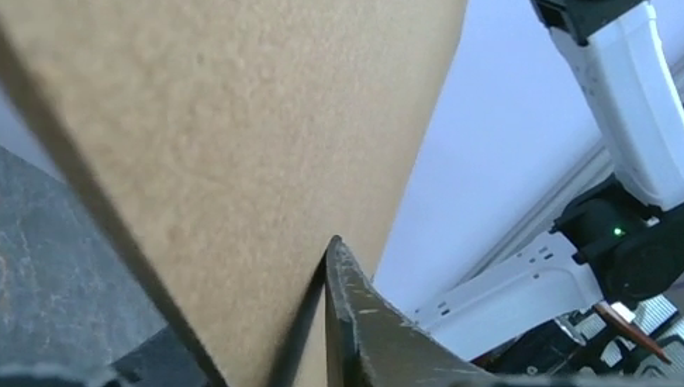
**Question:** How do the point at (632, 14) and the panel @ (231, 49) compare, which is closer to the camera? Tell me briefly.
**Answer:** The panel @ (231, 49) is the nearer one.

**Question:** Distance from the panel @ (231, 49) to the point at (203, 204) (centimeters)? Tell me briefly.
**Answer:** approx 1.8 cm

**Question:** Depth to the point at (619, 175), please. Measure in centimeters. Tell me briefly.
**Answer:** Approximately 53.8 cm.

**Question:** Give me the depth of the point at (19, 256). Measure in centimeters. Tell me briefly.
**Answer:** The point at (19, 256) sits about 55.8 cm away.

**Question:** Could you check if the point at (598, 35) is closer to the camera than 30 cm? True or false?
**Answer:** False.

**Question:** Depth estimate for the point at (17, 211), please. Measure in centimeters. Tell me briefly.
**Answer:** Approximately 60.4 cm.

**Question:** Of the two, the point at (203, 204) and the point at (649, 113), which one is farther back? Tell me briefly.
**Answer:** Looks like the point at (649, 113).

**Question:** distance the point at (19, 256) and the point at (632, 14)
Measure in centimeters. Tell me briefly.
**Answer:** Around 55.6 cm.

